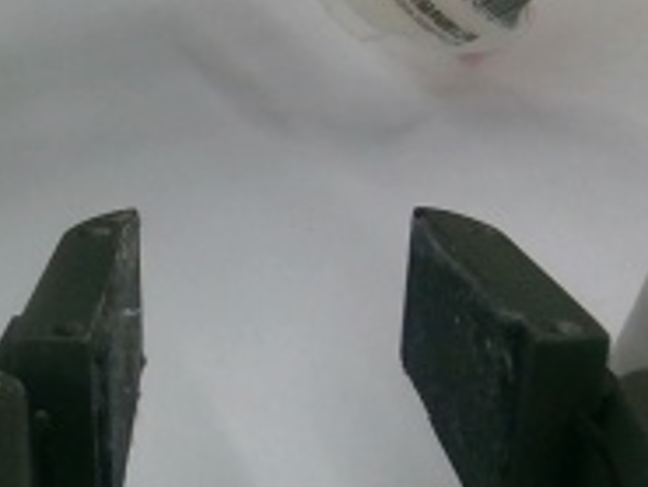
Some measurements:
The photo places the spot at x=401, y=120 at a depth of 284 mm.
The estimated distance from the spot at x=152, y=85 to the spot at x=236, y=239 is 94 mm.
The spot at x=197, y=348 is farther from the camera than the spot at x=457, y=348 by 142 mm.
